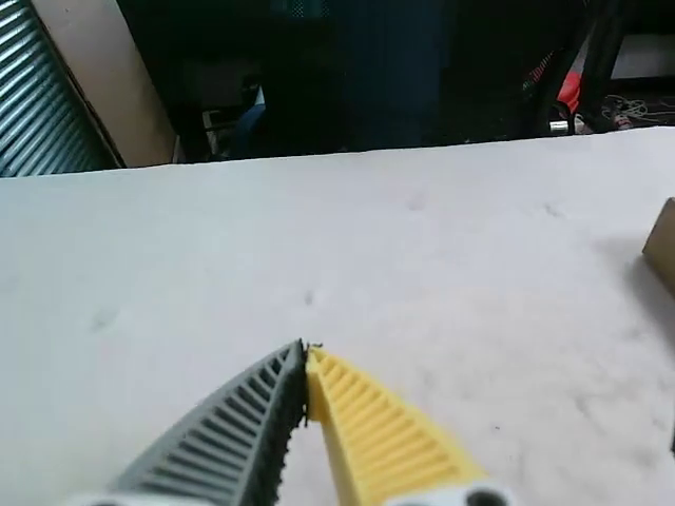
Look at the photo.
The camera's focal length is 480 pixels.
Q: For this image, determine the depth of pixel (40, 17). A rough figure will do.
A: That's 32 inches.
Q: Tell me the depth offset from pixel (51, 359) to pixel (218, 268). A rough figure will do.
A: Pixel (218, 268) is farther by 2 inches.
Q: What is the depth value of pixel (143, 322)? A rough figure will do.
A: About 13 inches.
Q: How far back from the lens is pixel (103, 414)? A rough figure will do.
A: Depth: 11 inches.
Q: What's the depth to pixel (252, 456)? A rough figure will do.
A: Looks like 3 inches.
